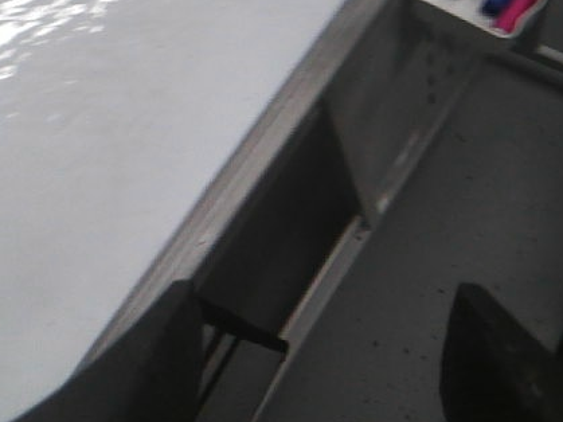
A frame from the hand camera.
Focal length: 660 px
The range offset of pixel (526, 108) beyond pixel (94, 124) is 908 millimetres.
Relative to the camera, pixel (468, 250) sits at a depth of 1119 millimetres.
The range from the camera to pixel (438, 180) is 1167 millimetres.
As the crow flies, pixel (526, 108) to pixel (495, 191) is 173 millimetres.
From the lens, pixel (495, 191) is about 1139 millimetres away.
